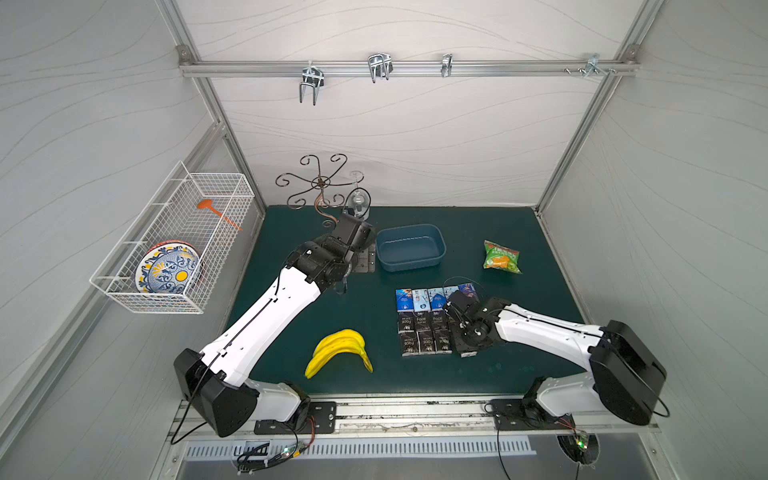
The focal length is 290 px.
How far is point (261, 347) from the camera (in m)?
0.43
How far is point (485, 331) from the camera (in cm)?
61.6
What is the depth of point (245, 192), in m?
0.79
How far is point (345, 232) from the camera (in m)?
0.55
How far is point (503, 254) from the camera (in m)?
1.02
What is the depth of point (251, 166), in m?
1.10
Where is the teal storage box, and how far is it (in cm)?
(405, 248), 110.5 cm
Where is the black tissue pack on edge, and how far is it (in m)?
(409, 341), 0.856 m
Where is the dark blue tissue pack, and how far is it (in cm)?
(404, 297), 94.4 cm
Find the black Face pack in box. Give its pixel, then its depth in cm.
(441, 337), 86.5 cm
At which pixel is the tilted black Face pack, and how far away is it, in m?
(427, 339), 0.863 m
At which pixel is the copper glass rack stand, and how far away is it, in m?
(323, 181), 0.868 m
